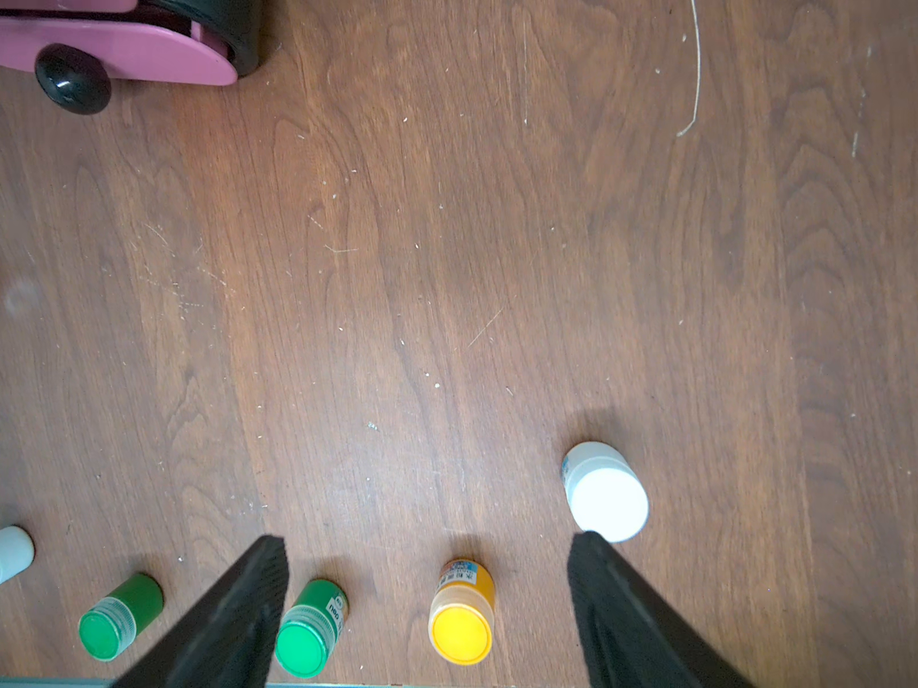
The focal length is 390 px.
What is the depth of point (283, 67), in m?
0.22
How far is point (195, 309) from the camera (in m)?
0.24
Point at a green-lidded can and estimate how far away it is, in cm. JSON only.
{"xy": [122, 614], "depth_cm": 24.8}
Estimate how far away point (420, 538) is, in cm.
23.0
